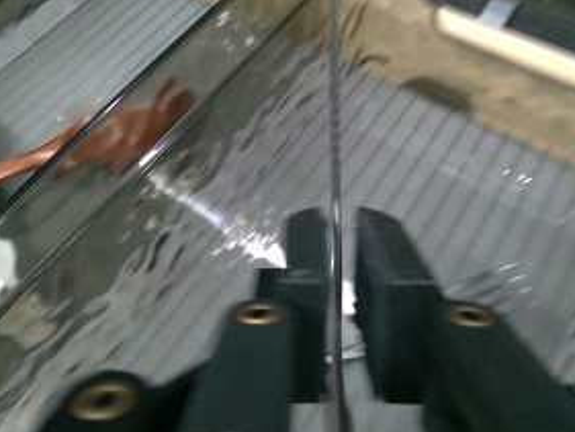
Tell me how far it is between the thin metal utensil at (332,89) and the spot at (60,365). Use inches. around 7.3 inches
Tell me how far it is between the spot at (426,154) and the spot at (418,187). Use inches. around 0.8 inches
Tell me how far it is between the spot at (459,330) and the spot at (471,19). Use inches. around 7.2 inches
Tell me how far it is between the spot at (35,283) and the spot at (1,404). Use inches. around 2.4 inches
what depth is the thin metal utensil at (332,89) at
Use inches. around 9.4 inches
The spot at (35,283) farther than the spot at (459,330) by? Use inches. around 3.8 inches
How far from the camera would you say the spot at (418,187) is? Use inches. around 8.4 inches
